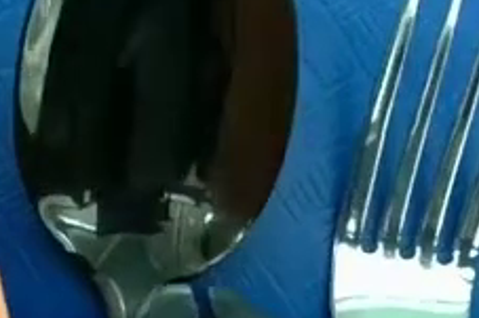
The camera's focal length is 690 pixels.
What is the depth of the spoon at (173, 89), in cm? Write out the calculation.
Real size ≈ 4.6 cm
Edge pixels: (17, 89), (294, 89)
Size in pixels = 294 - 17 = 277 px
Depth = focal length · real size / size in pixels = 690 · 4.6 / 277 = 11.5 cm
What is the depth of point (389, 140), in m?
0.122
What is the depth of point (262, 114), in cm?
11.5
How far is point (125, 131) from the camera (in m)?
0.115
